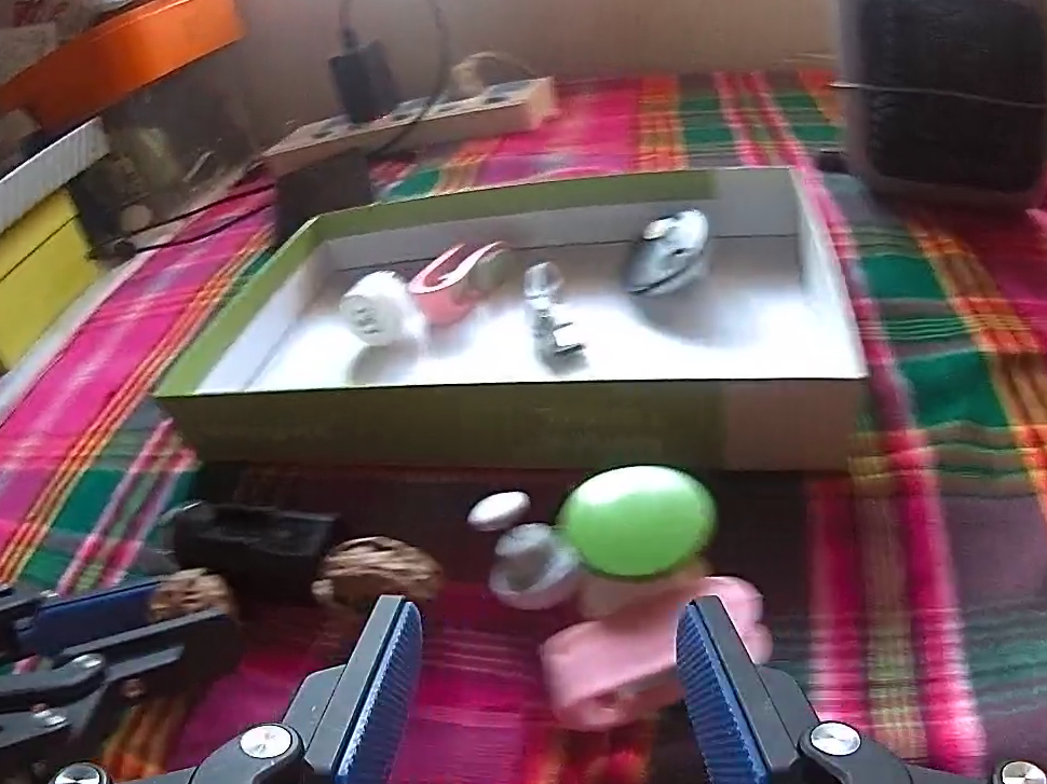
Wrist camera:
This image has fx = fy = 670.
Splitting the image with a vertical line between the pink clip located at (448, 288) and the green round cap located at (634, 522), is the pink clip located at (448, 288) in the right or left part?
Left
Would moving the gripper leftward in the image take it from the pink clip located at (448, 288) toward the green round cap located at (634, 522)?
No
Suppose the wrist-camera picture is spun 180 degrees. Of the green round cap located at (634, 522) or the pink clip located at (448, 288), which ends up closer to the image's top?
The green round cap
